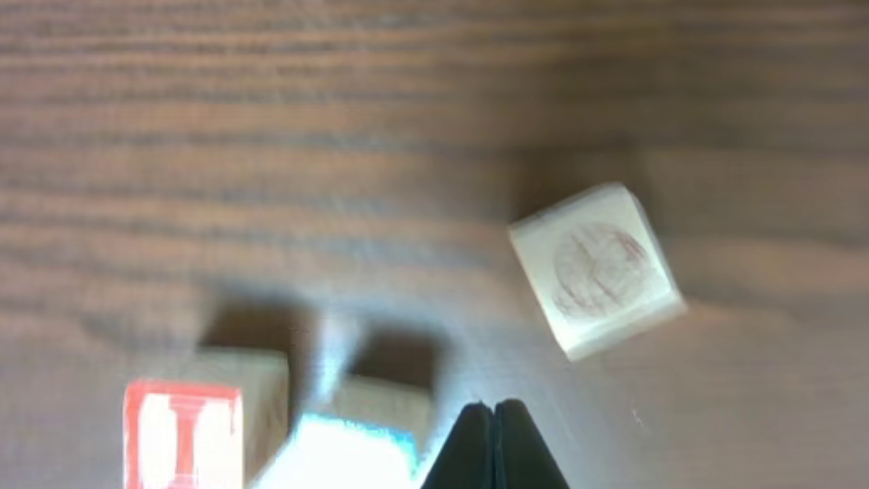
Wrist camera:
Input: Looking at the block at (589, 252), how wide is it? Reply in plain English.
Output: To fit around the block at (589, 252), the fingers should spread 3.1 cm.
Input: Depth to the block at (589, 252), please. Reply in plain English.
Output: The depth at the block at (589, 252) is 12.7 cm.
